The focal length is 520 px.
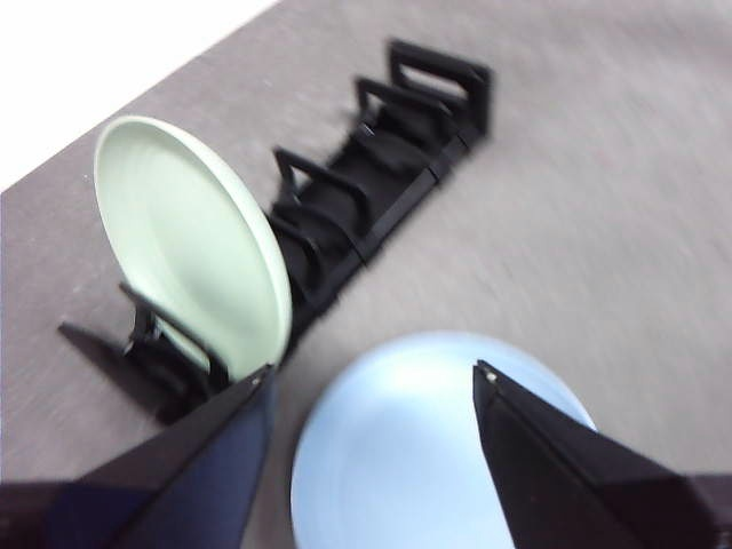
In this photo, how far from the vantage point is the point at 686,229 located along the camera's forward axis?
1.410 feet

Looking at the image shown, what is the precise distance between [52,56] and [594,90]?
57.7cm

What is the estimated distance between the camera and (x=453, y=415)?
0.368 m

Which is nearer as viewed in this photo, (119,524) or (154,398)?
(119,524)

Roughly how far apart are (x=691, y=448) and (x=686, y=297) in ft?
0.381

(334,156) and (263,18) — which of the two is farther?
(263,18)

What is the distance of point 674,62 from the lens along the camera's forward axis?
0.549 m

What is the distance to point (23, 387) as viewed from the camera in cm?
44.3

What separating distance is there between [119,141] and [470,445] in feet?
1.044

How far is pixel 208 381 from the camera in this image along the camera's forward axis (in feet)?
1.281

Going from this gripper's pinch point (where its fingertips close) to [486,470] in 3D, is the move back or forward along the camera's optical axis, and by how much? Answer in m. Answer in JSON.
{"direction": "forward", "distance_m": 0.212}

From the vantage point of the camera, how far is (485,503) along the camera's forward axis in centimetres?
33.4

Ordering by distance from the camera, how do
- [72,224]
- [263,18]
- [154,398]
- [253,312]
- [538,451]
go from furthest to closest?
[263,18]
[72,224]
[253,312]
[154,398]
[538,451]

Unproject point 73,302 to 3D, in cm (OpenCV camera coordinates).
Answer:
(-28.1, 2.6, 48.7)

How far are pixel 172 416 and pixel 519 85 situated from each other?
475 mm

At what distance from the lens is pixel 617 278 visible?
41.4 centimetres

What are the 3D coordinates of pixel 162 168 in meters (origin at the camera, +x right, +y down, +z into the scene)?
(-0.150, -0.075, 0.368)

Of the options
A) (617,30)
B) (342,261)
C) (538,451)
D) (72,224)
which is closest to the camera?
(538,451)

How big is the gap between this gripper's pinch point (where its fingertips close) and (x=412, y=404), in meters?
0.254

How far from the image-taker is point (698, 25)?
0.578 m

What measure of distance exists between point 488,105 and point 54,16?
1.511 feet

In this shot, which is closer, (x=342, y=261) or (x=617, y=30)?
(x=342, y=261)

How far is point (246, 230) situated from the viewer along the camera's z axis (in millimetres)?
334

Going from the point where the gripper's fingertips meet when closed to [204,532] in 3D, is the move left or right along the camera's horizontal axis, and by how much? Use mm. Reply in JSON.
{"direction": "left", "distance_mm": 29}

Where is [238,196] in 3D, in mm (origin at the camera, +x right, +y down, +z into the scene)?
(-81, -47, 307)

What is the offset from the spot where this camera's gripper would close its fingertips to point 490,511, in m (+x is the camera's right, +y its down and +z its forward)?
(0.073, 0.123, 0.198)

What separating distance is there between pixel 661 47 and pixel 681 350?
0.369 metres
